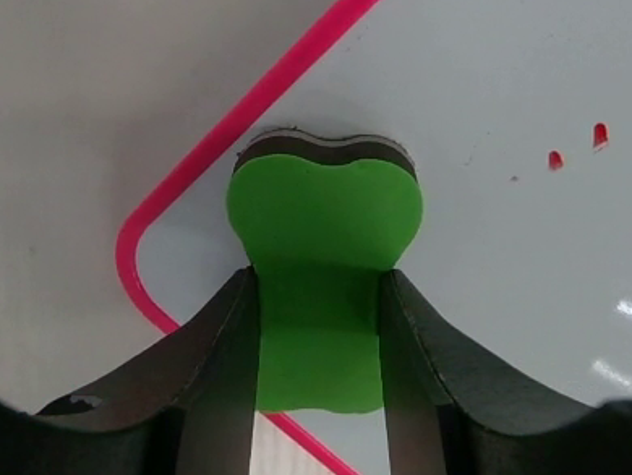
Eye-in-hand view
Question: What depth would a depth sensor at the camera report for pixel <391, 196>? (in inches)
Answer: 5.1

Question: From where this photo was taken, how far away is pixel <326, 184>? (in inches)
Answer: 5.1

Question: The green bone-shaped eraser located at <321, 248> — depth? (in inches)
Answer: 5.4

